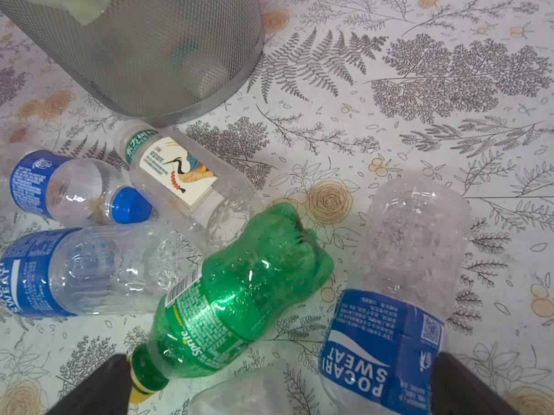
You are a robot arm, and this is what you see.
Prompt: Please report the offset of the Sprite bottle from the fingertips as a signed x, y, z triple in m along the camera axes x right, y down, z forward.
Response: (-0.030, 0.009, 0.086)

